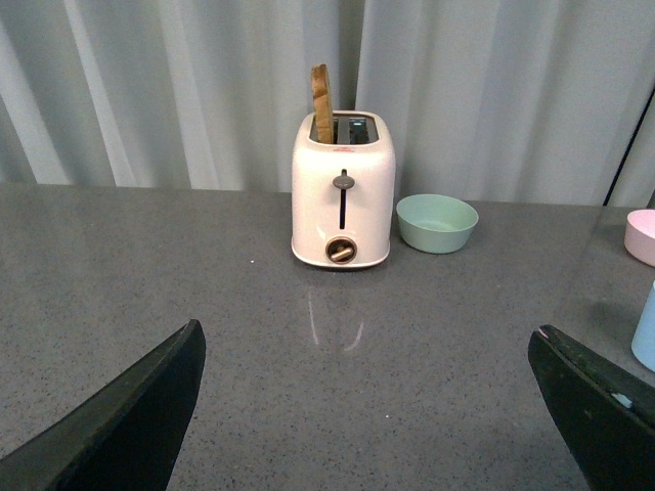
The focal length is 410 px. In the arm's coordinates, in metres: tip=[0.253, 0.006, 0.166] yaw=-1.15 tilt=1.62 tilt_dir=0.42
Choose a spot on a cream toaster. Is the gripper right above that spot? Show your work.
Cream toaster: at (342, 181)
Where the gripper would land: below the image
Error right in the image: about 0.011 m
Error up in the image: about 0.351 m
Image right, in the arm's axes = (cos(yaw), sin(yaw)) = (cos(-1.15), sin(-1.15)) = (0.408, -0.913)
Image up, in the arm's axes = (-sin(yaw), cos(yaw)) = (0.913, 0.408)
Move = error right * image right + error up * image up = 0.011 * (0.408, -0.913) + 0.351 * (0.913, 0.408) = (0.325, 0.133) m
New position = tip + move = (0.253, 0.006) + (0.325, 0.133) = (0.578, 0.139) m
Distance to move = sqrt(0.325^2 + 0.133^2) = 0.351 m
Lined up (within 0.02 m)? 0.351 >= 0.02, so no
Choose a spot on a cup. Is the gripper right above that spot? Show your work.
Cup: at (645, 335)
Where the gripper would land: below the image
Error right in the image: about 0.320 m
Error up in the image: about 0.245 m
Image right, in the arm's axes = (cos(yaw), sin(yaw)) = (cos(-1.15), sin(-1.15)) = (0.408, -0.913)
Image up, in the arm's axes = (-sin(yaw), cos(yaw)) = (0.913, 0.408)
Move = error right * image right + error up * image up = 0.320 * (0.408, -0.913) + 0.245 * (0.913, 0.408) = (0.354, -0.192) m
New position = tip + move = (0.253, 0.006) + (0.354, -0.192) = (0.607, -0.186) m
Distance to move = sqrt(0.354^2 + (-0.192)^2) = 0.403 m
Lined up (within 0.02 m)? 0.403 >= 0.02, so no
